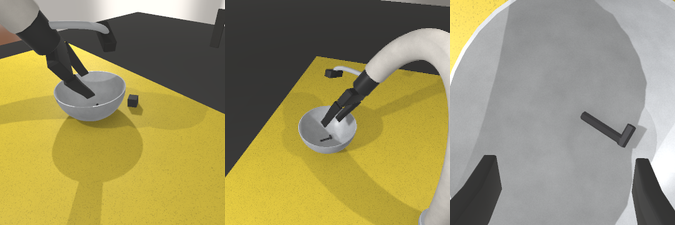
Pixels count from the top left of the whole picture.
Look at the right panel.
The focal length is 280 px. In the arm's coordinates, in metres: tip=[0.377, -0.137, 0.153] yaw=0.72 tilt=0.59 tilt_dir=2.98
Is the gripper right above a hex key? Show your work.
Hex key: at (609, 131)
Spot straight below the gripper: (618, 146)
Gap right in the picture ≈ -0.006 m
Gap up in the picture ≈ 0.013 m
Picture right, in the arm's axes = (cos(yaw), sin(yaw)) = (cos(0.72), sin(0.72)) = (0.752, 0.659)
Picture up, in the arm's axes = (-sin(yaw), cos(yaw)) = (-0.659, 0.752)
Move = gap right × picture right + gap up × picture up = -0.006 × (0.752, 0.659) + 0.013 × (-0.659, 0.752) = (-0.013, 0.006) m
Goal = tip + move = (0.377, -0.137) + (-0.013, 0.006) = (0.364, -0.131) m
Distance to move = √((-0.013)² + 0.006²) = 0.014 m
Lined up (within 0.02 m)? 0.014 < 0.02, so yes
